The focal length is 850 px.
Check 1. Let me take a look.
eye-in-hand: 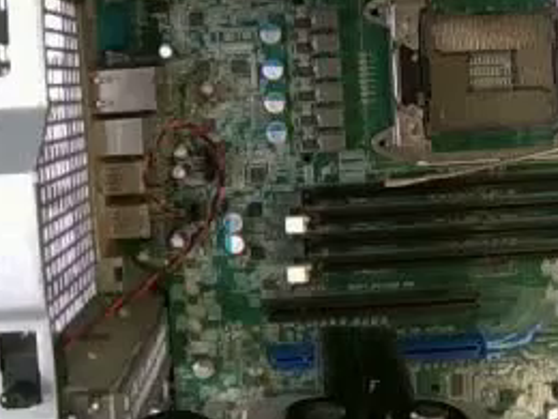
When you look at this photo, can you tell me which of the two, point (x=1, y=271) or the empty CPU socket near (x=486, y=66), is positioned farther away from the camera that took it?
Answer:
the empty CPU socket near (x=486, y=66)
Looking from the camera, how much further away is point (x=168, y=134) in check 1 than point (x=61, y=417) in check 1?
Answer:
about 131 mm
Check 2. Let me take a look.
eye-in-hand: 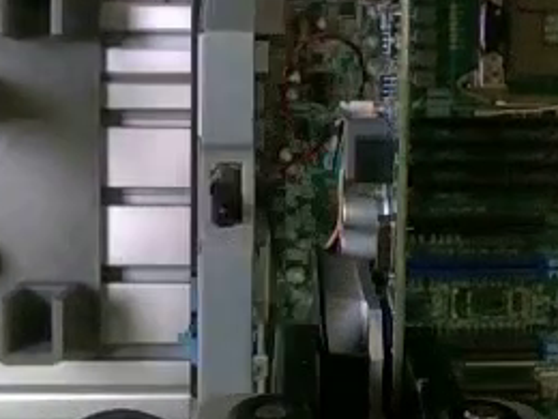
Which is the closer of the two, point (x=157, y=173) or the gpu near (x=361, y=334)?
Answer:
the gpu near (x=361, y=334)
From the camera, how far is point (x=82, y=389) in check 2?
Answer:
about 439 mm
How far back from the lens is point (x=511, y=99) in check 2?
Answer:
about 406 mm
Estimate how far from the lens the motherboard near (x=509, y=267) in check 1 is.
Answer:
about 363 mm
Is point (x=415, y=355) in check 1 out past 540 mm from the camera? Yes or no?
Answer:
no
